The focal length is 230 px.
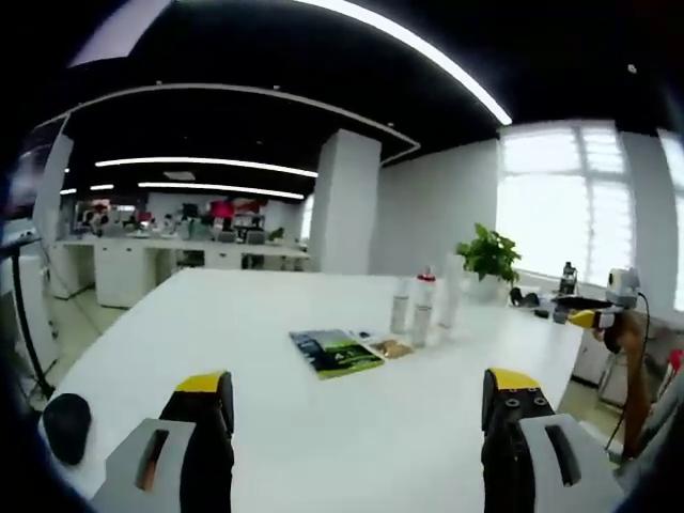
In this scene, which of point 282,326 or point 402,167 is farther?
point 402,167

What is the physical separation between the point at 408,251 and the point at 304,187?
119.83 inches

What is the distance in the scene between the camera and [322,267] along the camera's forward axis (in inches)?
117.88

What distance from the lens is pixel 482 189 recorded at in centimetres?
225.3

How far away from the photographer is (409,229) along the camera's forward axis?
126.17 inches

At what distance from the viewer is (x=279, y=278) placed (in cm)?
92.8

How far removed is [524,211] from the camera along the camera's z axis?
6.060 feet

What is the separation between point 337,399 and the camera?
24.1cm

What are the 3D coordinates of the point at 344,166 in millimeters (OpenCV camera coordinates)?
(-110, -1392, 2882)

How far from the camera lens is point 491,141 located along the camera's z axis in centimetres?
209.0

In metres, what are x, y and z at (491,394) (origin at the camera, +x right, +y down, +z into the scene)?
(0.060, 0.055, 0.074)

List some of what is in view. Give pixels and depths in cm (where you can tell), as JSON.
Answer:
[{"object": "red cap", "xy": [426, 277]}, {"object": "white table", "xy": [267, 426], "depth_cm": 17.4}, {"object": "tall white tube", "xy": [447, 299], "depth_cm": 46.0}, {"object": "small tan packet", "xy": [391, 348], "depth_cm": 39.6}, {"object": "small clear bottle", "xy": [401, 312]}]

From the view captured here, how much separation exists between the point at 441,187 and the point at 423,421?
305.5 cm

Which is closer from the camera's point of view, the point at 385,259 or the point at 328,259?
the point at 328,259

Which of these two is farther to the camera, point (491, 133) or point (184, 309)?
point (491, 133)

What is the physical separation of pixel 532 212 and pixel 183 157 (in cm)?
564.6

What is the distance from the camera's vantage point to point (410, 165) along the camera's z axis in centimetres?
322.1

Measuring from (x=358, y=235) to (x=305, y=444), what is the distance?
3.039m
